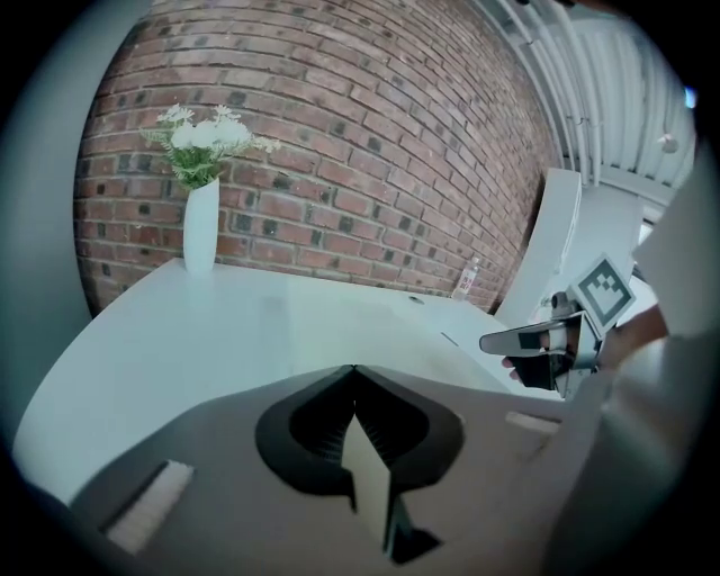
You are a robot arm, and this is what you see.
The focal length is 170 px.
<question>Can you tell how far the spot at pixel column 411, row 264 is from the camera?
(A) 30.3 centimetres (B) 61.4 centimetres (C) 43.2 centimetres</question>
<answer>B</answer>
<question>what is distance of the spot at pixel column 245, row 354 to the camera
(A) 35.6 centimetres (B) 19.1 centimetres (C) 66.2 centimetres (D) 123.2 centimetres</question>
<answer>B</answer>
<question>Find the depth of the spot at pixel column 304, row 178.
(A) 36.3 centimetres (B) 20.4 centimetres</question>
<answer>A</answer>
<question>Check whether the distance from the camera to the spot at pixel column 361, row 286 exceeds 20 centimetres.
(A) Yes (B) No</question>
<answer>A</answer>
